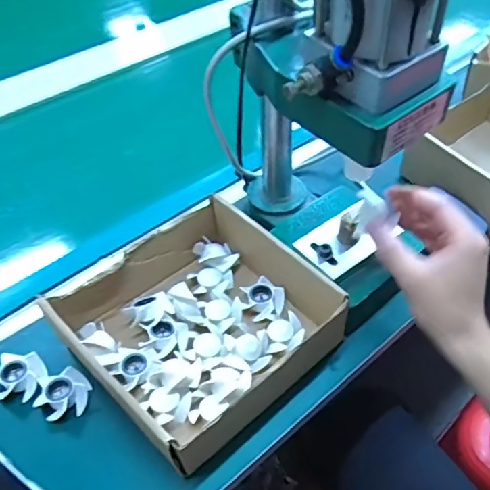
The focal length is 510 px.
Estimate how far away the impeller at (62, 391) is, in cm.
44.6
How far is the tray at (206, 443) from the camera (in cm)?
47.1
